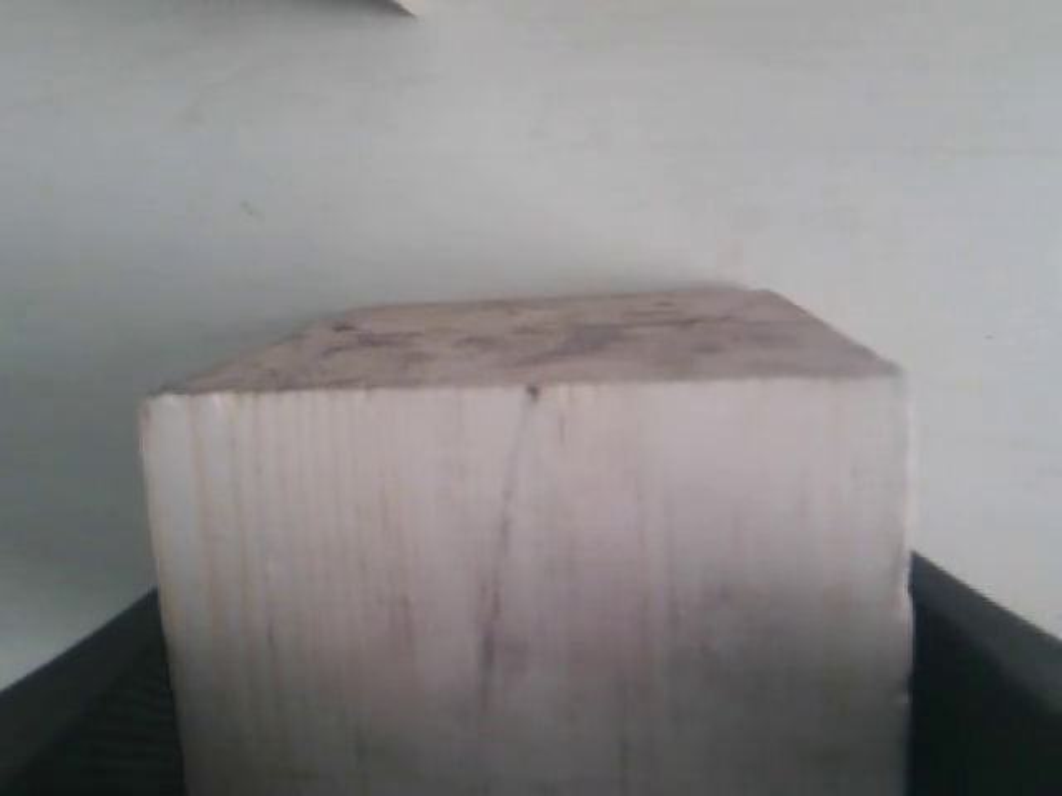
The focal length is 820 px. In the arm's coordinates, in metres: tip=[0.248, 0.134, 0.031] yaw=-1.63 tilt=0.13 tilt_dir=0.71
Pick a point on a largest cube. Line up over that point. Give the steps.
Largest cube: pixel (569, 546)
Going straight down, the gripper lands at: (554, 465)
Gap right in the picture ≈ 0.004 m
Gap up in the picture ≈ 0.028 m, after correcting for the viewing angle (in raw pixels, the point is below the landing spot)
Picture right, in the arm's axes = (cos(yaw), sin(yaw)) = (cos(-1.63), sin(-1.63)) = (-0.059, -0.998)
Picture up, in the arm's axes = (-sin(yaw), cos(yaw)) = (0.998, -0.059)
Move = gap right × picture right + gap up × picture up = 0.004 × (-0.059, -0.998) + 0.028 × (0.998, -0.059) = (0.028, -0.006) m
New position = tip + move = (0.248, 0.134) + (0.028, -0.006) = (0.276, 0.128) m
Length of the move = √(0.028² + (-0.006)²) = 0.029 m
Lined up before moving (within 0.02 m)? 0.029 ≥ 0.02, so no
